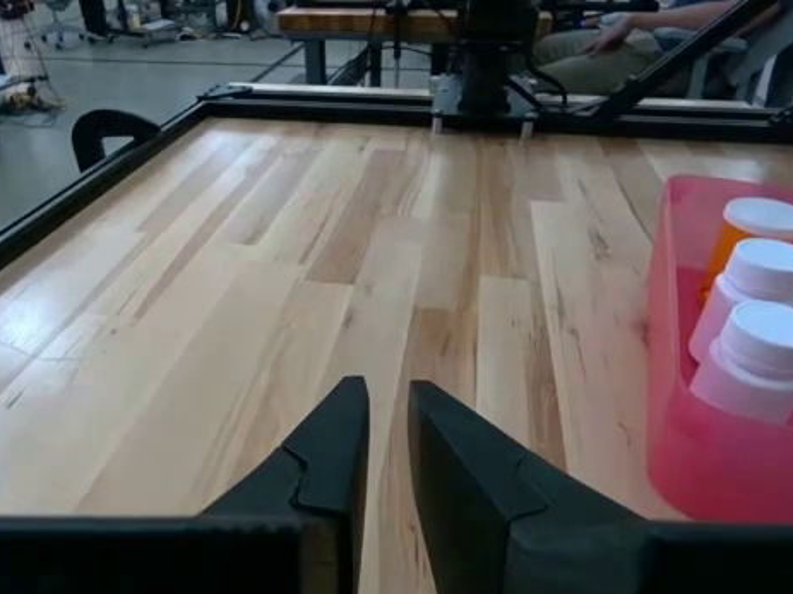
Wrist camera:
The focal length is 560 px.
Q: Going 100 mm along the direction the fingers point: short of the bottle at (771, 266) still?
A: Yep.
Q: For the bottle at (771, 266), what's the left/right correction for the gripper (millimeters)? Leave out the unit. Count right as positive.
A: 206
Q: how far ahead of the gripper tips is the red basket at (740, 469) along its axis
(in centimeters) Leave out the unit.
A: 8.7
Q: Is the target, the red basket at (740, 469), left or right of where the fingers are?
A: right
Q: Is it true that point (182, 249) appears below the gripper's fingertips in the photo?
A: Nope.
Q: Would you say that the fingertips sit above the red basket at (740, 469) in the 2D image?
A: Yep.
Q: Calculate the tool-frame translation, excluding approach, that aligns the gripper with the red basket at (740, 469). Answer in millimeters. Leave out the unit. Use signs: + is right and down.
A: (147, 77)
